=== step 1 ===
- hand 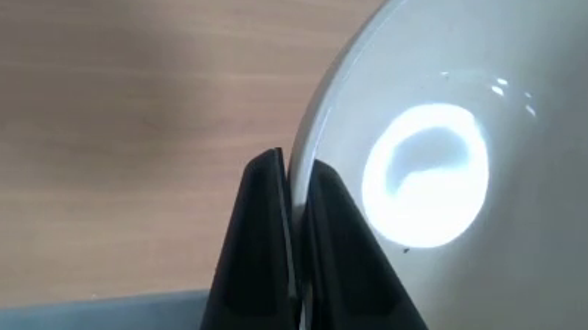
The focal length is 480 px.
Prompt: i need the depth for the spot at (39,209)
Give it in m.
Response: Around 0.287 m.

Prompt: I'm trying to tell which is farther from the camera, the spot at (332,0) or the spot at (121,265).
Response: The spot at (332,0).

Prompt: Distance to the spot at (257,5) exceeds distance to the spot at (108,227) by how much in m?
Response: Around 0.071 m.

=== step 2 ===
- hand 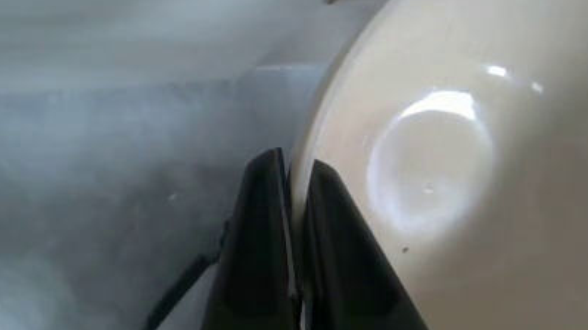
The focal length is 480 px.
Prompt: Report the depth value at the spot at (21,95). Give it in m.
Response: Around 0.731 m.

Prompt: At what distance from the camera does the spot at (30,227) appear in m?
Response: Around 0.744 m.

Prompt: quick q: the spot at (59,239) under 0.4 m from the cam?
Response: No.

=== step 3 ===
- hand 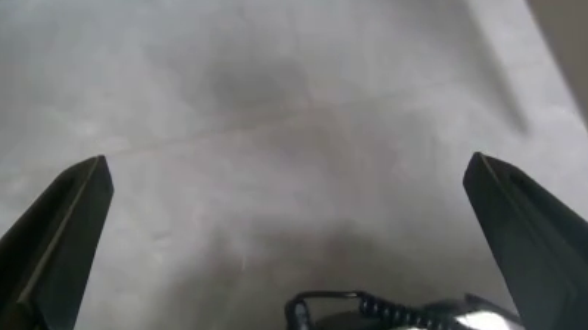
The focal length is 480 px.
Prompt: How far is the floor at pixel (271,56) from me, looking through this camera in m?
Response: Around 0.697 m.

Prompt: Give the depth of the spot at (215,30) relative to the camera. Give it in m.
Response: Around 0.690 m.

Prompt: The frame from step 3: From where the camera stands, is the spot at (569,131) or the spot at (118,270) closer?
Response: The spot at (118,270).

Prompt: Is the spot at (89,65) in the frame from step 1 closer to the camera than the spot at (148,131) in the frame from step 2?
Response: Yes.

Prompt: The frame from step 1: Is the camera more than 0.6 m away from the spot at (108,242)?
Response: No.

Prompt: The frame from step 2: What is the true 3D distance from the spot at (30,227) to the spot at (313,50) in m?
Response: Around 0.539 m.

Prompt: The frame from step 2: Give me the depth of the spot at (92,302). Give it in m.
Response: Around 0.779 m.

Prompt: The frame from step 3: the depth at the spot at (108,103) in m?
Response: Around 0.653 m.

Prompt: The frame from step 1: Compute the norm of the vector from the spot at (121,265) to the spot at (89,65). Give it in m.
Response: Around 0.135 m.

